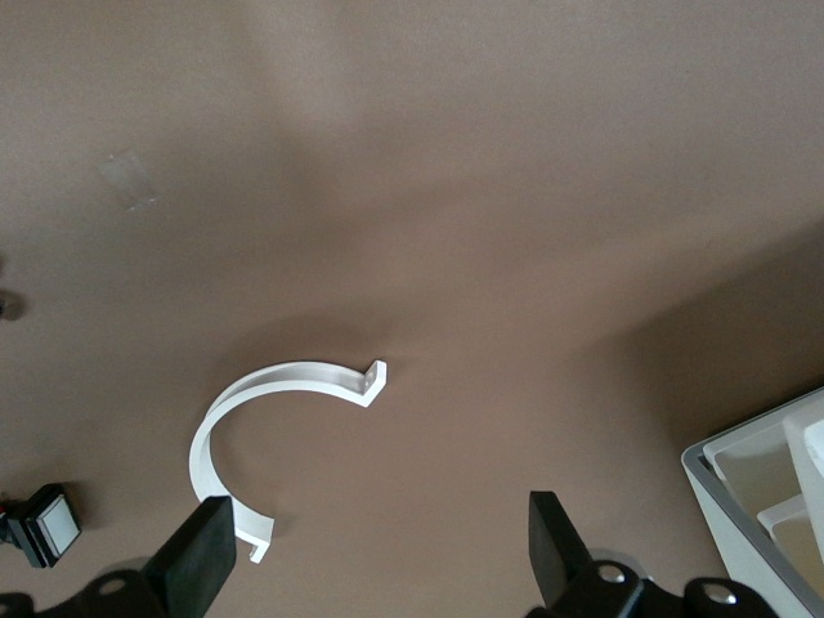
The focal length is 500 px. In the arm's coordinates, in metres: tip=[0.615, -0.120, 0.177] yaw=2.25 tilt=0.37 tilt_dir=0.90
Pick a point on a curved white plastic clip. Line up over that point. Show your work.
Curved white plastic clip: pixel (336, 380)
Where the gripper would land: (374, 286)
Error right in the image ≈ -0.029 m
Error up in the image ≈ -0.064 m
Image right, in the arm's axes = (cos(yaw), sin(yaw)) = (cos(2.25), sin(2.25)) = (-0.628, 0.778)
Image up, in the arm's axes = (-sin(yaw), cos(yaw)) = (-0.778, -0.628)
Move = error right · image right + error up · image up = -0.029 · (-0.628, 0.778) + (-0.064) · (-0.778, -0.628) = (0.068, 0.018) m
Target = tip + move = (0.615, -0.120) + (0.068, 0.018) = (0.683, -0.102) m
Distance to move = √(0.068² + 0.018²) = 0.070 m
Lined up before moving (within 0.02 m)? 0.070 ≥ 0.02, so no
